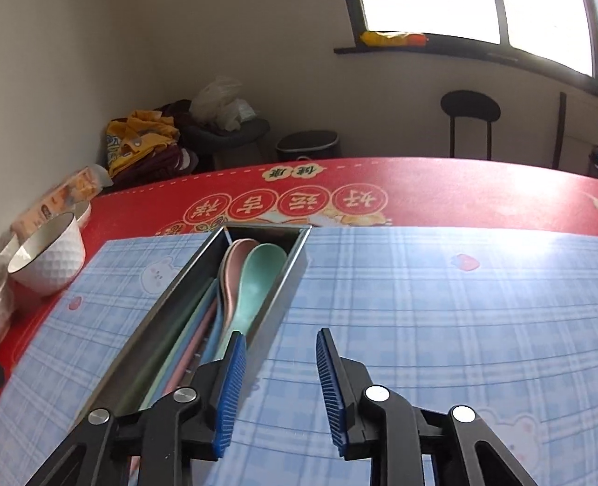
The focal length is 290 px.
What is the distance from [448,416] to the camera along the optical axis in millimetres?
61

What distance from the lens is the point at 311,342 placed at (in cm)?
20.3

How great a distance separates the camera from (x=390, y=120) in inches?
40.69

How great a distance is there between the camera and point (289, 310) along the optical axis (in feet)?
0.759

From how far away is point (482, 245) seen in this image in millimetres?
255

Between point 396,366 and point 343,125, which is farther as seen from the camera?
point 343,125

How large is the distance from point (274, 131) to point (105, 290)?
39.59 inches

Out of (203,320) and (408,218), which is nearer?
(203,320)

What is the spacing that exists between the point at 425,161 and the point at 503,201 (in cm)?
15.3

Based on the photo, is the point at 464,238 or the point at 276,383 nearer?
the point at 276,383

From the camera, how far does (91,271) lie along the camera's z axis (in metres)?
0.337

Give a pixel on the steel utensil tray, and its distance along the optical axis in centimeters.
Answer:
(284, 284), 21.5 centimeters

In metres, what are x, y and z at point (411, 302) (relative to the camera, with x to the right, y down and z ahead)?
(0.091, 0.046, 0.217)

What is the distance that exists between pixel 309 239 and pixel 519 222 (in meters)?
0.259

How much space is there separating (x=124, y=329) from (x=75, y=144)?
0.791 m

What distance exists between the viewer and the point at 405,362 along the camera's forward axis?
0.577 feet

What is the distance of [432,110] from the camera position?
96.8 centimetres

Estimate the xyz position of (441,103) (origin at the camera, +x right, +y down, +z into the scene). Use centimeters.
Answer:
(54.6, -54.2, 91.4)
